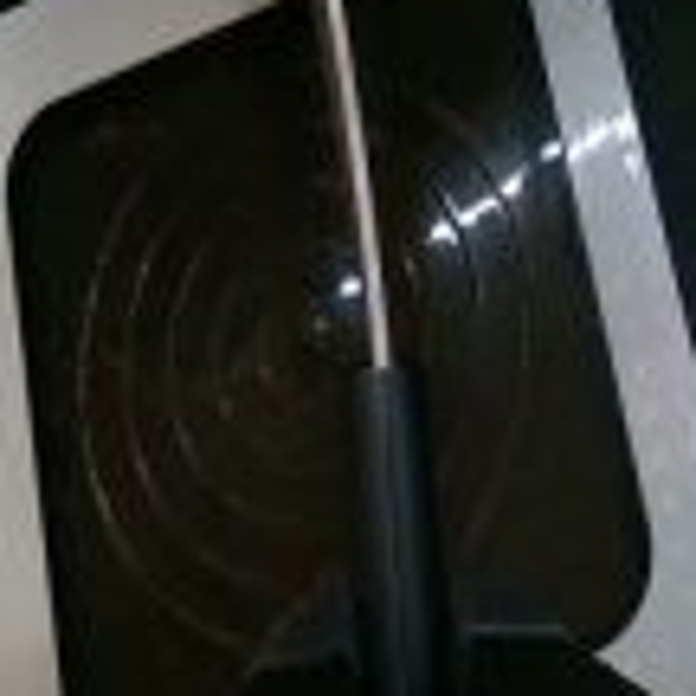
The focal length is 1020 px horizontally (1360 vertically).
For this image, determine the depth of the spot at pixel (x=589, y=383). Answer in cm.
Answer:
18.3 cm from the camera.
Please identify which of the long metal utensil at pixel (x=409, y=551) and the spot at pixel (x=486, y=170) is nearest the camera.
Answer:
Pretty sure it's the long metal utensil at pixel (x=409, y=551).
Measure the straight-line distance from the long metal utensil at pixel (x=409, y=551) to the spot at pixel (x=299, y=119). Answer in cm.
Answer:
roughly 9.8 cm
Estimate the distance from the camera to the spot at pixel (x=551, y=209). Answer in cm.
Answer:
I'd estimate 19.3 cm.
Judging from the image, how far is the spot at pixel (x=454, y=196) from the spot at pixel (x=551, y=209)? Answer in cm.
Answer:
Roughly 1.9 cm.
